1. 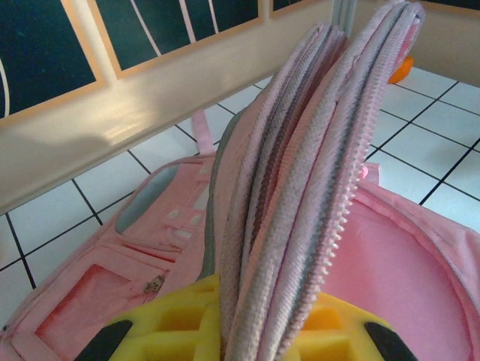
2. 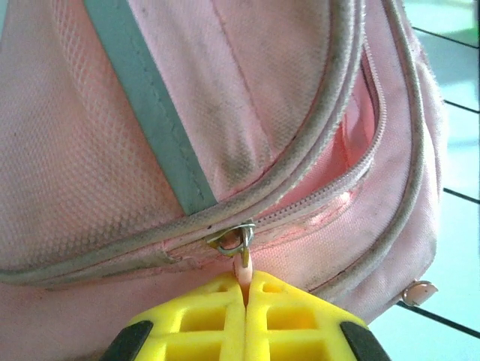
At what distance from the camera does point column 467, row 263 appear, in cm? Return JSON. {"value_cm": 20.7}
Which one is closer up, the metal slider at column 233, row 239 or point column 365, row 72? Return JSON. {"value": "metal slider at column 233, row 239"}
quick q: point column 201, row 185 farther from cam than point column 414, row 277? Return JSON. {"value": false}
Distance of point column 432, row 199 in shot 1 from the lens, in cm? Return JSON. {"value_cm": 40.0}
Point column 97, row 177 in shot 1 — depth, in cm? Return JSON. {"value_cm": 47.6}
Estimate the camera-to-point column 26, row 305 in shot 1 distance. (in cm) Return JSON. {"value_cm": 33.4}
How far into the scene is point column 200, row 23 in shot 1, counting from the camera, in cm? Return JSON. {"value_cm": 53.0}
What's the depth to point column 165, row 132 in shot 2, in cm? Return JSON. {"value_cm": 7.8}
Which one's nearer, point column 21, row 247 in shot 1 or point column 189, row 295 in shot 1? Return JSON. {"value": "point column 189, row 295 in shot 1"}
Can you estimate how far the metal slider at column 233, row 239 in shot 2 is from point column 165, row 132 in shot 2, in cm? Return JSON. {"value_cm": 3.5}
